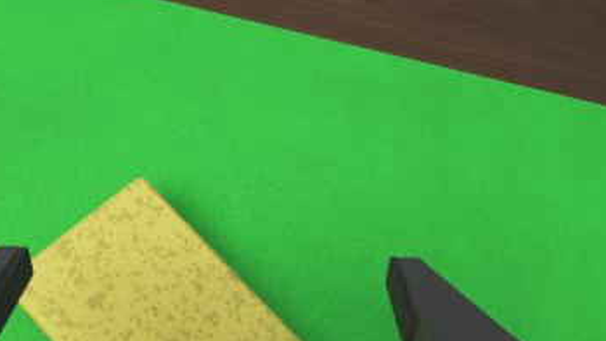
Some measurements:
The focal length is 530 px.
fingertip plane to the sponge at (158, 315): 39 mm
Image up/down needed from the tool axis for the sponge at (158, 315): Down
the surface at (219, 288) approach depth from the jaw tips: 54 mm
the surface at (184, 333) up/down offset (gripper frame): Down by 66 mm
the surface at (219, 288) vertical displacement from fingertip boresight, wrist camera: Down by 59 mm
shift to point the fingers at the surface at (239, 295): Right by 5 mm and down by 63 mm
estimated depth of the surface at (239, 295): 221 mm
